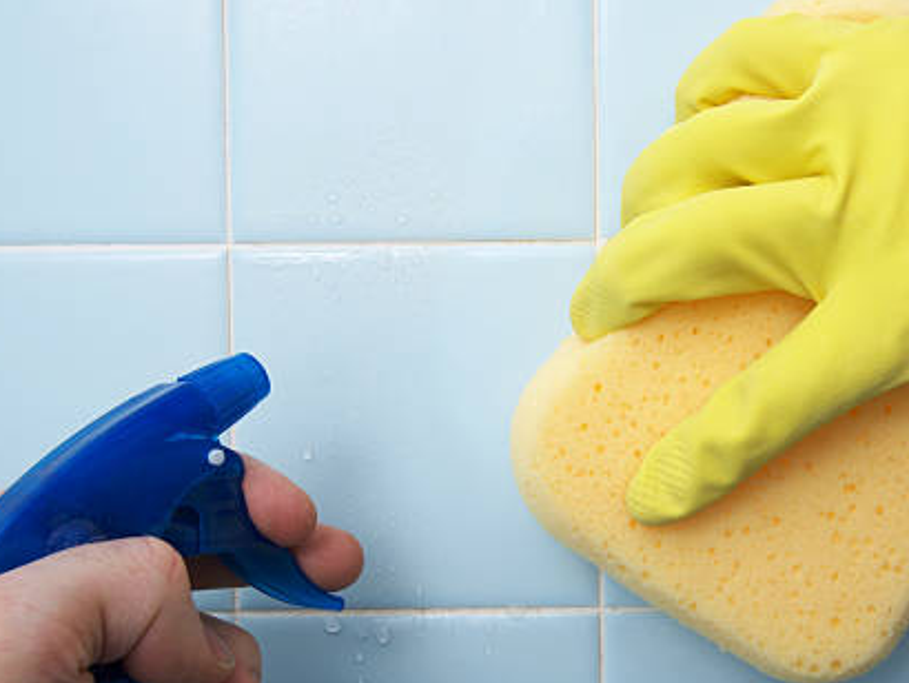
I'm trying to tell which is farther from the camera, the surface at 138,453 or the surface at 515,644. The surface at 515,644.
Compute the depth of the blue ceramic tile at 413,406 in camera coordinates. 32.9 cm.
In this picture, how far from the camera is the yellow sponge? 29.5 cm.
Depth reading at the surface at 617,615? 33.2 cm.
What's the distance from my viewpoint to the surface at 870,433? 29.3 cm.
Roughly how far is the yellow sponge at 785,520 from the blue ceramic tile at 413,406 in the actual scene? 11.7 cm.
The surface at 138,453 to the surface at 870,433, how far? 18.8 cm.
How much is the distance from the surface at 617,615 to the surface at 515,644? 3.3 cm.
